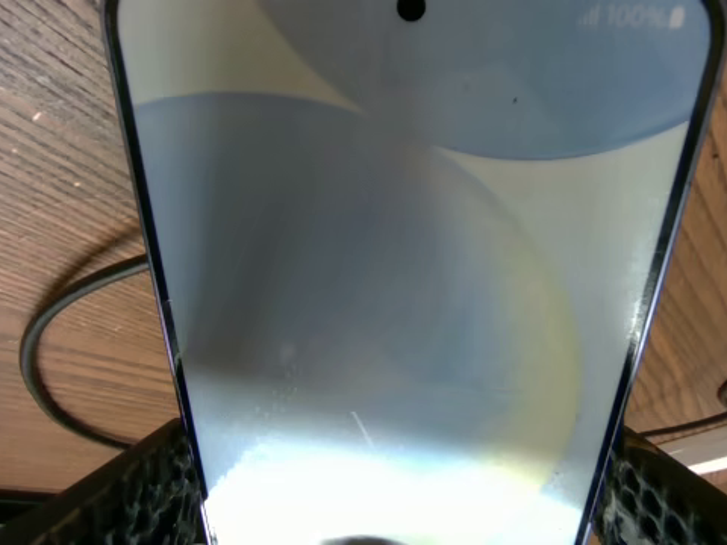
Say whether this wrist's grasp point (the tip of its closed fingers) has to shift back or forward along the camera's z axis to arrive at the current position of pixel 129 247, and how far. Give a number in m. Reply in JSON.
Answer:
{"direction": "forward", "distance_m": 0.051}

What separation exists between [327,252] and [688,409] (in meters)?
0.375

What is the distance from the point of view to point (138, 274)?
156 mm

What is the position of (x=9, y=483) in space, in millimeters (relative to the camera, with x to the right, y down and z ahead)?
(-206, 124, 305)

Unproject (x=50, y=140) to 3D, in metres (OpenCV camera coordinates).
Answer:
(-0.069, -0.029, 0.114)

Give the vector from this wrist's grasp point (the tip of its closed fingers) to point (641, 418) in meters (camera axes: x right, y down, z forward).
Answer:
(0.197, 0.074, 0.249)

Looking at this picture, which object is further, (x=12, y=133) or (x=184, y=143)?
(x=12, y=133)

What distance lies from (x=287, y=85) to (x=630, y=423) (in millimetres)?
377

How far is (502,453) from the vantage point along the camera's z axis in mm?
84

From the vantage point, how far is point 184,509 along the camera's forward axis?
87 mm

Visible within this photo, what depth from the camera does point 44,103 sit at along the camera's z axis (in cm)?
10.7

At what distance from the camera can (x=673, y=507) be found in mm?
65

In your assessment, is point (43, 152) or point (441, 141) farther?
point (43, 152)

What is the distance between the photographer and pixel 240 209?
0.238ft

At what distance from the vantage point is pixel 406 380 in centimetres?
8.1

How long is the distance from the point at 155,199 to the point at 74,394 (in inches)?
7.17

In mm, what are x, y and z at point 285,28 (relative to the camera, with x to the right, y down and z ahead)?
(-10, -30, 62)

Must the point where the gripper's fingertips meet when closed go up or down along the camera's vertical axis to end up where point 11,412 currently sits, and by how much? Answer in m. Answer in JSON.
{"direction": "down", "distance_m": 0.027}

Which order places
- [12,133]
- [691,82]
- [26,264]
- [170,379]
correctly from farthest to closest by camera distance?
[170,379]
[26,264]
[12,133]
[691,82]

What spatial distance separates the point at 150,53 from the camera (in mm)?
66

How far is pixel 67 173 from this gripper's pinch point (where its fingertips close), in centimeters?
10.0

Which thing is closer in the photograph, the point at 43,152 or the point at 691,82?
the point at 691,82

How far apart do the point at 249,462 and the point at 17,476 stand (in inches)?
11.06

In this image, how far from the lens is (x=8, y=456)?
269mm

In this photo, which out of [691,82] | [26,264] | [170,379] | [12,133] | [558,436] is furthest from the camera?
[170,379]

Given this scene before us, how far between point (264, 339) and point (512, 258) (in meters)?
0.041

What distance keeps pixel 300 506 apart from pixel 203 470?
0.75 inches
